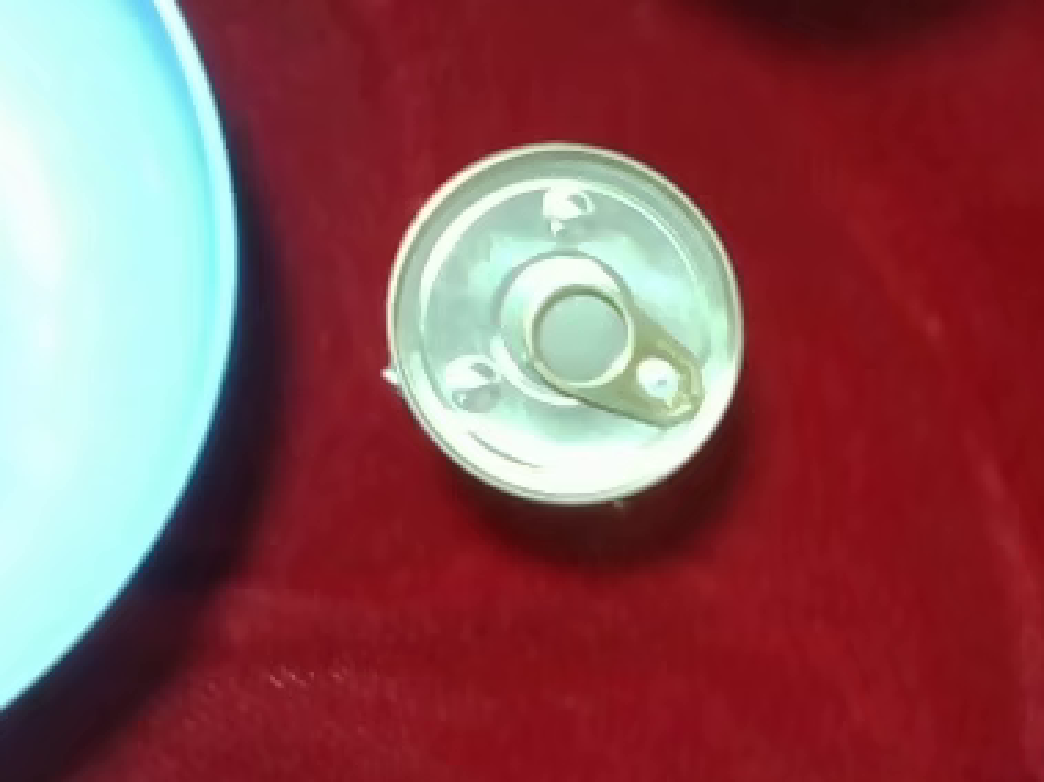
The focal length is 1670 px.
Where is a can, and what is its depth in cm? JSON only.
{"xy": [566, 334], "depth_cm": 31.0}
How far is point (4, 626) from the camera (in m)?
0.308
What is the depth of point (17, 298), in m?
0.320
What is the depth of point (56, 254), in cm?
32.2
